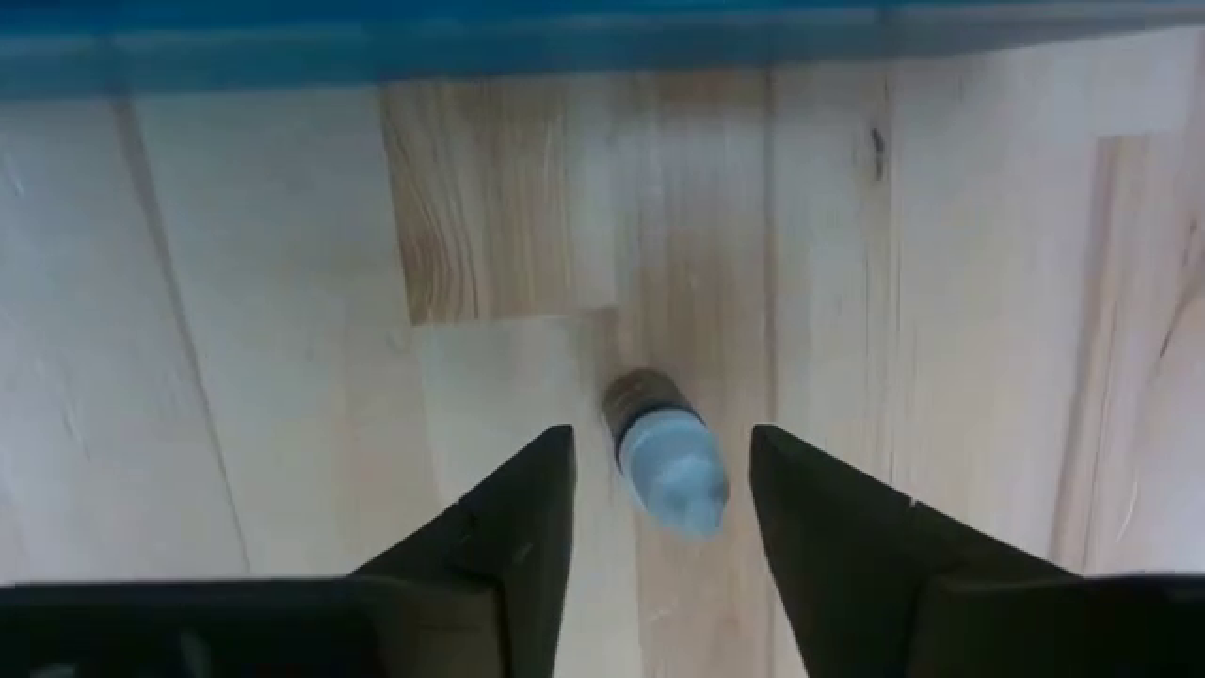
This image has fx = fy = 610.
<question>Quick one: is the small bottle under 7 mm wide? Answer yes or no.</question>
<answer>No.</answer>
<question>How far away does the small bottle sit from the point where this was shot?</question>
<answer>109 mm.</answer>
